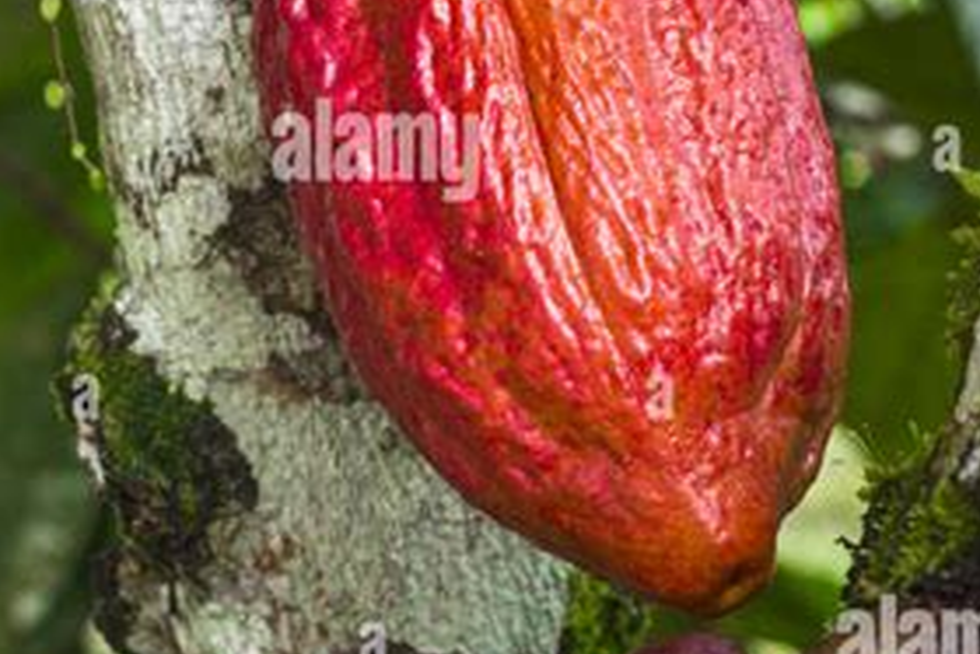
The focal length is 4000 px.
camera depth of the green moss clump near column 155, row 449: 80 cm
camera depth of the red cacao pod near column 586, row 134: 74 cm
the spot at column 603, row 393 distance from lens: 73 cm
camera depth of the spot at column 488, row 407: 73 cm
distance between the spot at column 309, row 470 and the green moss clump near column 155, row 449: 3 cm
spatial distance the red cacao pod near column 586, row 134 to the spot at column 488, row 407: 5 cm
camera range to the spot at column 309, row 470: 80 cm
the spot at column 481, row 148 z-depth: 73 cm
